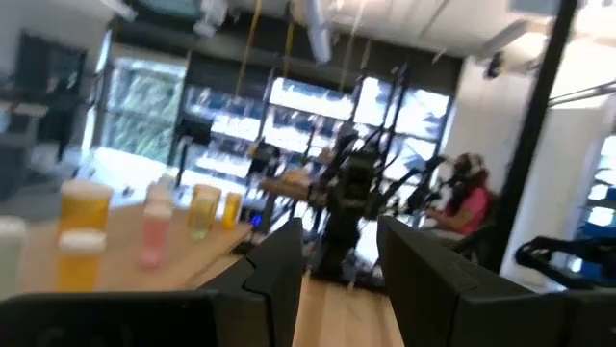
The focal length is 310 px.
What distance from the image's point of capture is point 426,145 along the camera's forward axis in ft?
13.62

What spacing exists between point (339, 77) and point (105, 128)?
135.22 inches

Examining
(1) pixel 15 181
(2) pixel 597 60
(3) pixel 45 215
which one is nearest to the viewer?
(3) pixel 45 215

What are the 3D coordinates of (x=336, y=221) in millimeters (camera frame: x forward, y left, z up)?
(752, -61, -108)

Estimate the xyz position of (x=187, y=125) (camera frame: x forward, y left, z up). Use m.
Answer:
(4.068, 1.621, 0.659)

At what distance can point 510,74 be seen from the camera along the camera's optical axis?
391.4 centimetres

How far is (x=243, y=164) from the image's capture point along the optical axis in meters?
4.21

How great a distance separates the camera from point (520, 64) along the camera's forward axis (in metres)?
3.89

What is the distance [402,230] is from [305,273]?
70.0 centimetres

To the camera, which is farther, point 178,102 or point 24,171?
point 178,102

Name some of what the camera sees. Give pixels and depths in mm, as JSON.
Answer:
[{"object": "bottles", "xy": [154, 226], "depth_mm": 320}]

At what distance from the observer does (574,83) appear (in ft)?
12.17

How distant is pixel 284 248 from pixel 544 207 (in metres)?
4.78

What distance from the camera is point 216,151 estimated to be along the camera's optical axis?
13.881ft

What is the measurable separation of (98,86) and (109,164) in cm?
105.3

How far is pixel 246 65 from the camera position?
432.8cm

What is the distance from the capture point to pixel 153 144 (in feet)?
14.55

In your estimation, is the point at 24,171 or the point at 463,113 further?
the point at 463,113
